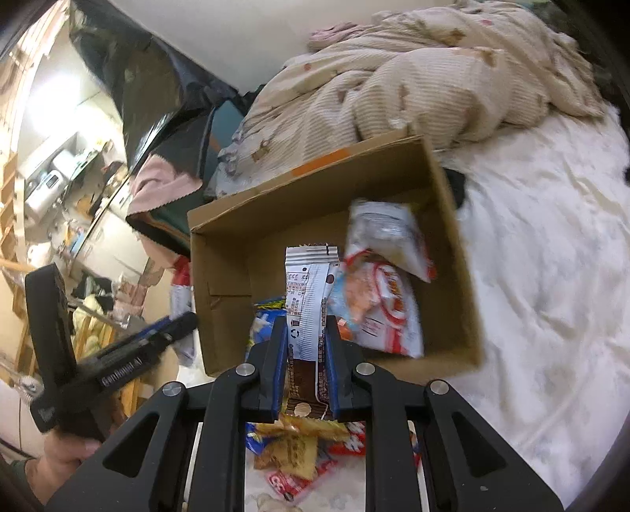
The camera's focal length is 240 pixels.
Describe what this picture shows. A black gripper holds a slim wrapped bar over an open cardboard box with a few packets inside, on a bed with rumpled bedding, with more packets lying in front of the box and a cluttered room to the left.
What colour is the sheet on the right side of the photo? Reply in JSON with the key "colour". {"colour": "white"}
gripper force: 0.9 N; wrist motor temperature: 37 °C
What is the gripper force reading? 0.9 N
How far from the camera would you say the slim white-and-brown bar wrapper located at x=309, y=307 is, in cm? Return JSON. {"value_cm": 12.1}
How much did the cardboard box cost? Can't tell from the photo.
